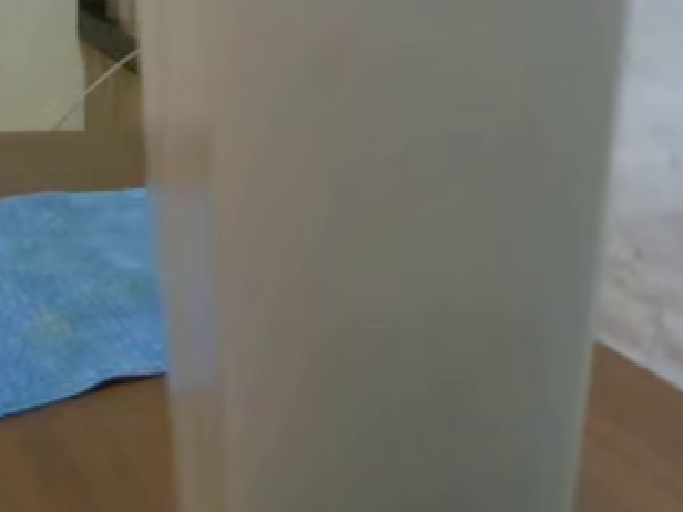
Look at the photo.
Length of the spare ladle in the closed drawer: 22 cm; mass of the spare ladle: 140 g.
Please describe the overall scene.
A large, blurry, greyish upright object fills the middle of the view and blocks much of the scene. To its left, a blue cloth lies on a brown surface, with a thin pale line and a pale panel above it. To its right, a whitish, uneven surface is visible beyond the edge of the brown surface.
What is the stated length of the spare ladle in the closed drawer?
It is 22 cm.
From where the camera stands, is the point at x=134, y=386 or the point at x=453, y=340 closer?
the point at x=453, y=340
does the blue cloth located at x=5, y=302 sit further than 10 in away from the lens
yep
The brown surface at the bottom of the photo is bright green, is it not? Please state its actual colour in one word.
Brown
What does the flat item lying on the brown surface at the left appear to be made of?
It appears to be made of woven fabric.
